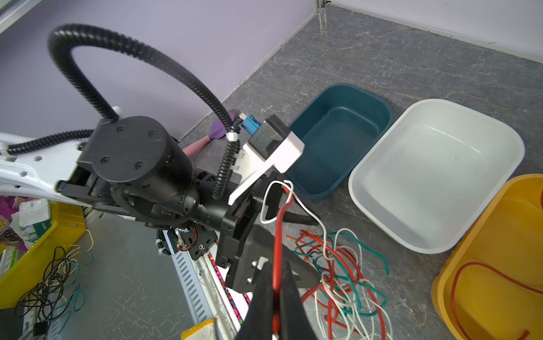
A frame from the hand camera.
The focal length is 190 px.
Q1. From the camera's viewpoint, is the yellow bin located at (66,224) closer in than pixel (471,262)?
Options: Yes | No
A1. No

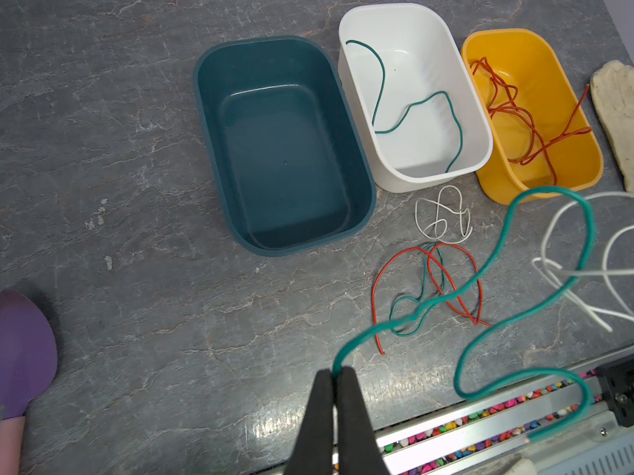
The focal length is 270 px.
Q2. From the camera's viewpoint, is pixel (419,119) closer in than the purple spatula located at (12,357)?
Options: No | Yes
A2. No

